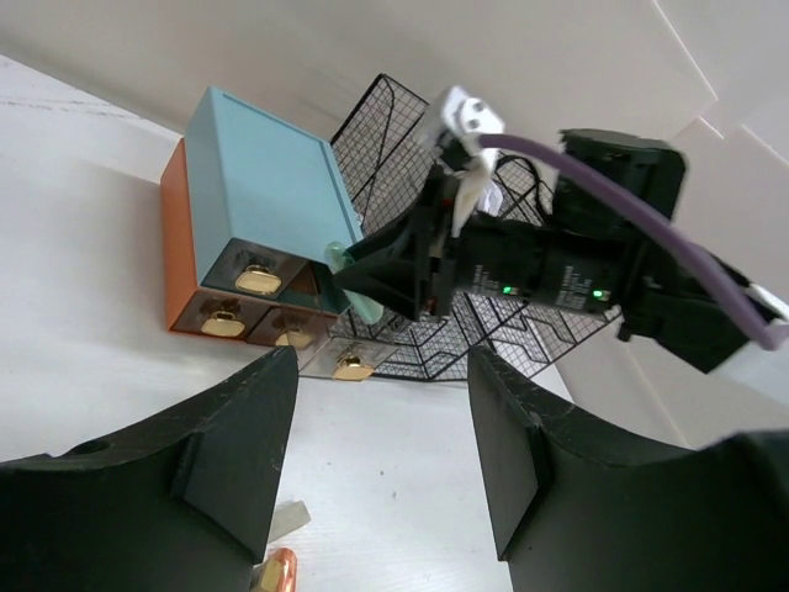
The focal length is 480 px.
Lateral offset direction of the box at x=266, y=188 relative to the TCP: left or right?
left
Please estimate how far the box at x=266, y=188 lies ahead of the gripper tips along its pointing axis. I need it in centimeters.
30.5 cm
